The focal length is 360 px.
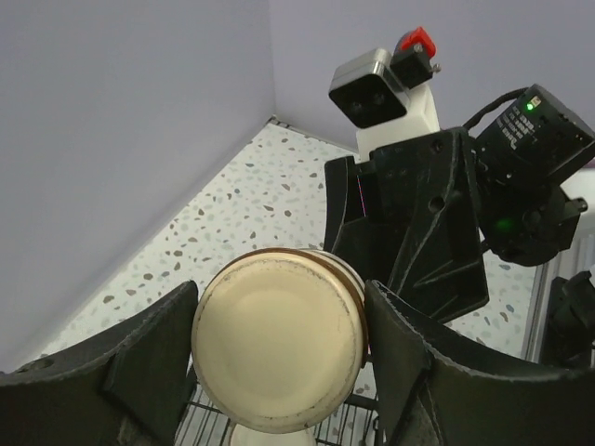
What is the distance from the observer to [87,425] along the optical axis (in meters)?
0.066

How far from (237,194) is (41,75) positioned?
42.7 centimetres

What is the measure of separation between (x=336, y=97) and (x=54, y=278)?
594 millimetres

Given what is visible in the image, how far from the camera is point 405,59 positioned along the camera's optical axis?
0.711 ft

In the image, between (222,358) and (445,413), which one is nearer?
(445,413)

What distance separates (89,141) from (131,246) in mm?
240

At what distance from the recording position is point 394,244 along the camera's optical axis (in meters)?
0.238

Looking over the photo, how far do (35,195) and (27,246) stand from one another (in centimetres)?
8.3

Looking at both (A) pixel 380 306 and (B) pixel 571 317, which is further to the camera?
(B) pixel 571 317

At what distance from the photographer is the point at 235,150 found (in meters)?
0.911

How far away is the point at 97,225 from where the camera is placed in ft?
2.079

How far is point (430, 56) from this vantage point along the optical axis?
0.228m

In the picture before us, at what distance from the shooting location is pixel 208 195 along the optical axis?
0.822 metres

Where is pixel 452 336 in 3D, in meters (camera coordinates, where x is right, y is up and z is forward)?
(0.036, -0.027, 0.087)

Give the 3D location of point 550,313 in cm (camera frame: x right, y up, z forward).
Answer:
(43.0, -15.2, 62.3)

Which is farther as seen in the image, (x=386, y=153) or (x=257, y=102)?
(x=257, y=102)

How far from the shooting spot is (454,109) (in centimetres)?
76.8

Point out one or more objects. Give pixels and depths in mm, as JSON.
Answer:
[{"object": "cup", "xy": [279, 349], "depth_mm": 128}]
